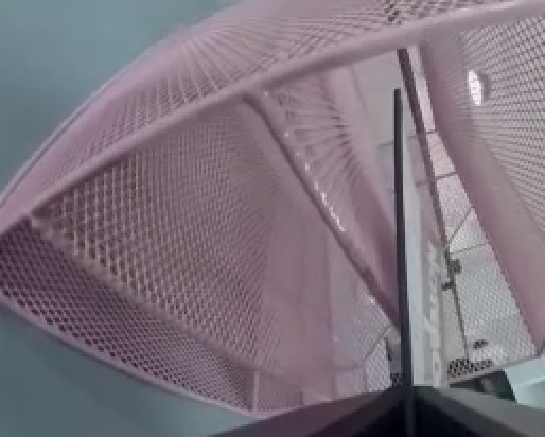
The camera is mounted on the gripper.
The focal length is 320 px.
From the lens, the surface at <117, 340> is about 18.5 centimeters away.
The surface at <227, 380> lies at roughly 24.6 centimeters from the camera.
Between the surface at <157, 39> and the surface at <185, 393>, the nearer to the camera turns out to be the surface at <185, 393>.
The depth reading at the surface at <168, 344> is 21.5 centimeters.
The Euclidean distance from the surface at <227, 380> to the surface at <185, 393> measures 4.5 centimeters.
